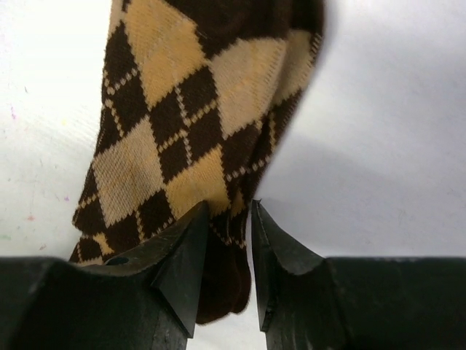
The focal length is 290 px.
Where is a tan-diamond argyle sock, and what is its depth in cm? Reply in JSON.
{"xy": [206, 76], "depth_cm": 11.9}
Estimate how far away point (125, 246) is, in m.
0.167
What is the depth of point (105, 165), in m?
0.147
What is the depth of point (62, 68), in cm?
13.4
